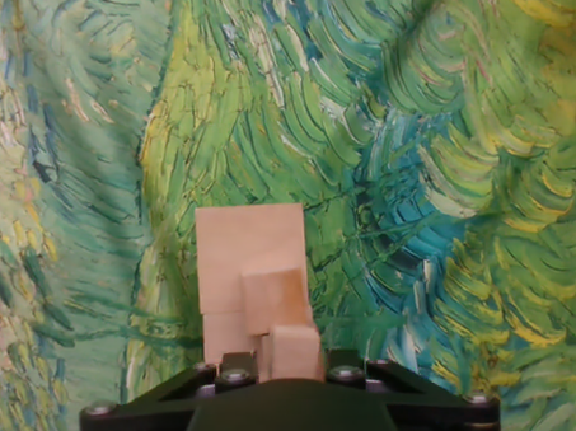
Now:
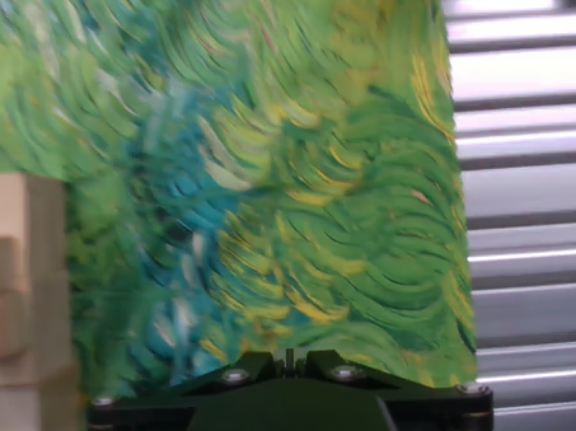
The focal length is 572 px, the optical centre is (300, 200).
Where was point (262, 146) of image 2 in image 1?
[480, 174]
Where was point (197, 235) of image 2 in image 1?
[428, 263]
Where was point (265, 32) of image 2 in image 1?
[479, 63]
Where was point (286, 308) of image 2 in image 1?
[506, 333]
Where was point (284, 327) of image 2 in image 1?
[505, 351]
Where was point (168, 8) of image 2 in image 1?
[394, 38]
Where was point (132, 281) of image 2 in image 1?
[362, 307]
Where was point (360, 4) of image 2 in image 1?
[565, 37]
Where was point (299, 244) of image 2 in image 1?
[517, 270]
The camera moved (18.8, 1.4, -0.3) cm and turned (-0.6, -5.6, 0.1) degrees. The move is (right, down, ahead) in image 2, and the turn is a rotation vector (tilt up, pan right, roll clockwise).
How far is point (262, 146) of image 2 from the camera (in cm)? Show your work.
Same point in image 1: (480, 174)
Lens distortion: small
With the camera's turn undone = (480, 174) rotated by (0.6, 5.6, -0.1) degrees = (544, 167)
Disparity in x = 544 - 262 = 282 px
Pixels from centre = 544 - 300 = 244 px
Depth = (focal length · move right - pixels from centre · move ahead) / disparity = (572 · 18.8 - 244 · (-0.3)) / 282 = (10753.6 - (-73.2)) / 282 = 10826.8 / 282 = 38.4 cm
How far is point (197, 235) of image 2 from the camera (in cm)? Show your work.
Same point in image 1: (428, 263)
Lens distortion: small
With the camera's turn undone = (428, 263) rotated by (0.6, 5.6, -0.1) degrees = (488, 258)
Disparity in x = 488 - 197 = 291 px
Pixels from centre = 488 - 300 = 188 px
Depth = (focal length · move right - pixels from centre · move ahead) / disparity = (572 · 18.8 - 188 · (-0.3)) / 291 = (10753.6 - (-56.4)) / 291 = 10810 / 291 = 37.1 cm
